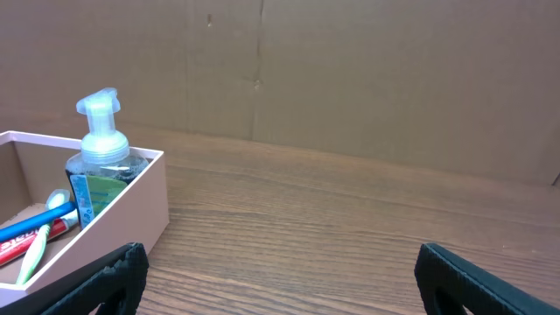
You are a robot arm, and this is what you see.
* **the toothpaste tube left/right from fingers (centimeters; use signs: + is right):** -24.1
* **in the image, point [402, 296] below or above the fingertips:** below
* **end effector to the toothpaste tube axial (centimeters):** 18.7
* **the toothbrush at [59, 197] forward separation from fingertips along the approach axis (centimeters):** 21.0
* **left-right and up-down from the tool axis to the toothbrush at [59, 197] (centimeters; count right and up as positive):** -26.1, -11.2
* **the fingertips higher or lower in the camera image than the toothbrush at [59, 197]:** lower
